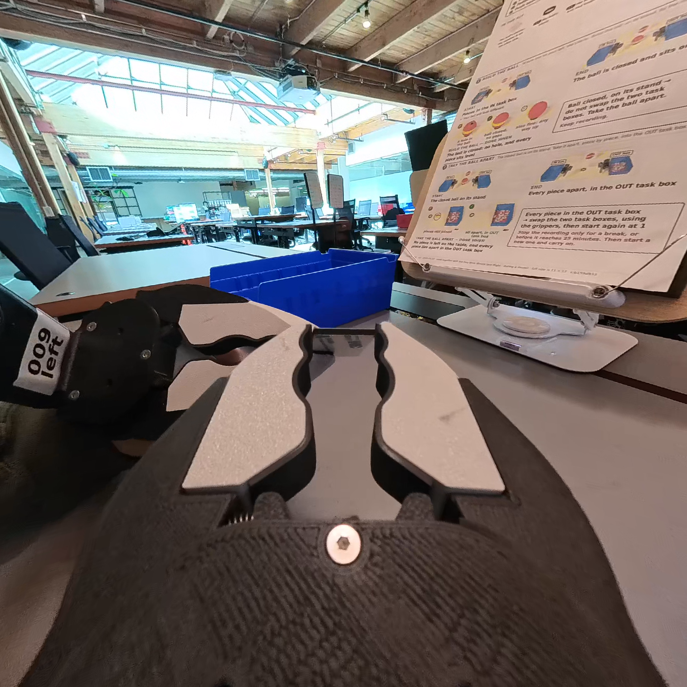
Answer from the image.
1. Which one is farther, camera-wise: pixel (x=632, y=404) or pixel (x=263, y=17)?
My answer is pixel (x=263, y=17).
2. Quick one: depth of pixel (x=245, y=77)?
4.31 m, roughly.
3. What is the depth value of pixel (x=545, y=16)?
0.37 m, roughly.
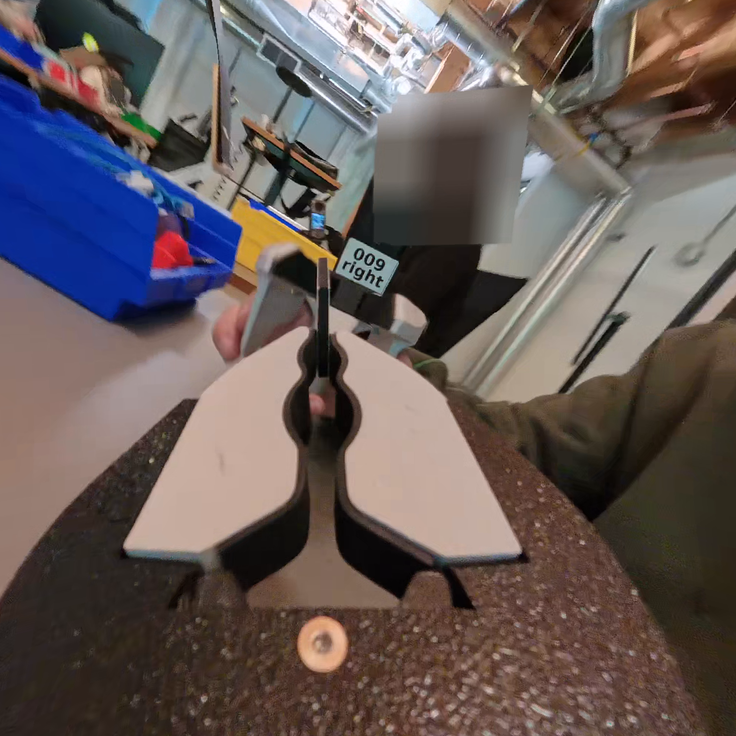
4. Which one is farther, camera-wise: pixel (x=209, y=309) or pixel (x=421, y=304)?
My answer is pixel (x=421, y=304).
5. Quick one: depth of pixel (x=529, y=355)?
3.98 m, roughly.
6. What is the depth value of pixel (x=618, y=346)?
3.21 m, roughly.
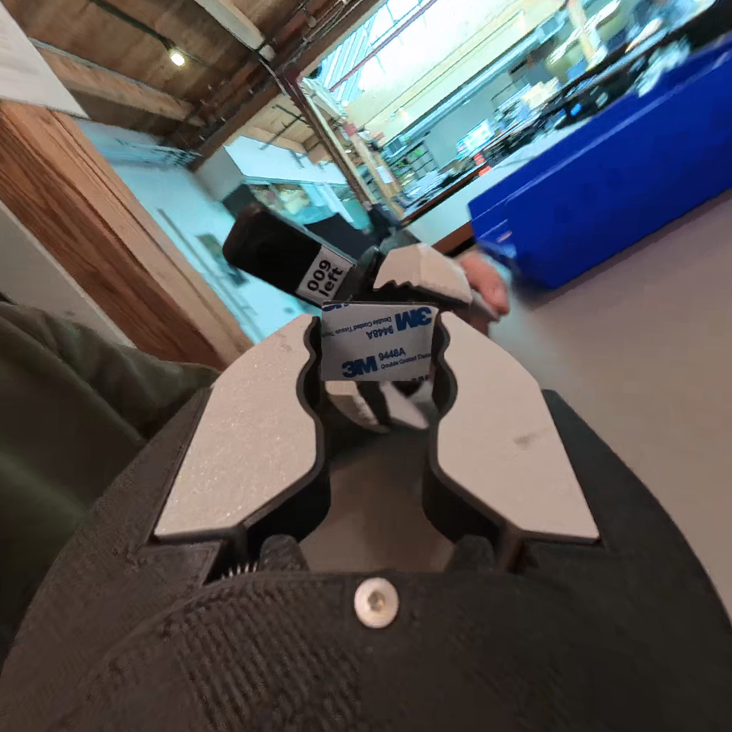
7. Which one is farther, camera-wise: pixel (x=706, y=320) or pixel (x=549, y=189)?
My answer is pixel (x=549, y=189).
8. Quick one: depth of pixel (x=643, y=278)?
0.29 m, roughly.
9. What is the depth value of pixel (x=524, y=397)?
0.09 m, roughly.
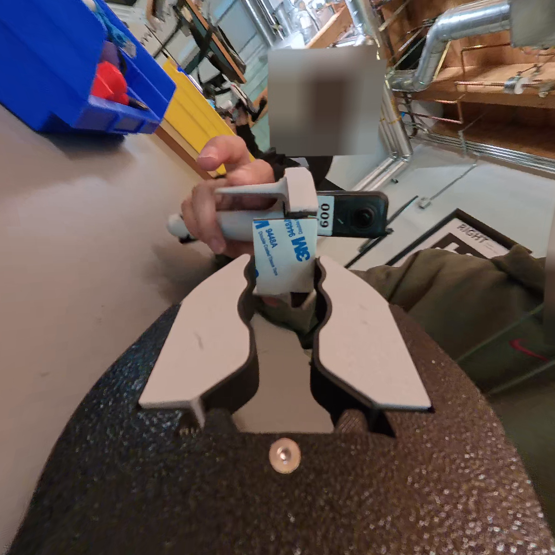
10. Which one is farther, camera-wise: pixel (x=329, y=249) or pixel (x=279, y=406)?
My answer is pixel (x=329, y=249).
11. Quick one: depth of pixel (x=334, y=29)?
3.22 m, roughly.
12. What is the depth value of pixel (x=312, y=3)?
3.63 m, roughly.
